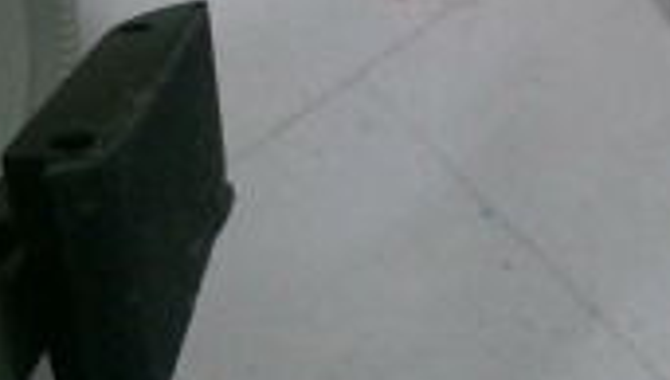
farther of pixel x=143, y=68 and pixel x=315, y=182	pixel x=315, y=182
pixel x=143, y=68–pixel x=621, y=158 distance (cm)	11.2
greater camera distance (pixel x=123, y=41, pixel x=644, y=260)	pixel x=644, y=260
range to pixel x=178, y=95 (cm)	9.5
